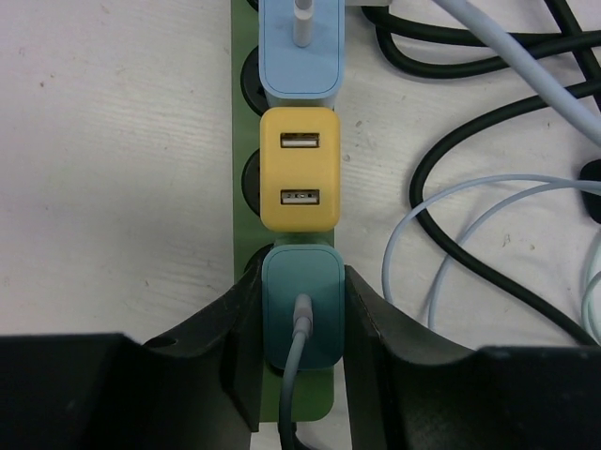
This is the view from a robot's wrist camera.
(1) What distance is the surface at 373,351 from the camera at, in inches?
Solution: 3.0 inches
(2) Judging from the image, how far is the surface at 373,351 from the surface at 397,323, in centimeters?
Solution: 1.3 centimeters
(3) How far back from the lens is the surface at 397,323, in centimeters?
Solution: 8.7 centimeters
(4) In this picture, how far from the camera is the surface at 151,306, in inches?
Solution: 7.6 inches
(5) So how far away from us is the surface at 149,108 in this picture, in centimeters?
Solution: 18.7 centimeters
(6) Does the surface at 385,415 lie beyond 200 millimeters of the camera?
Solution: No
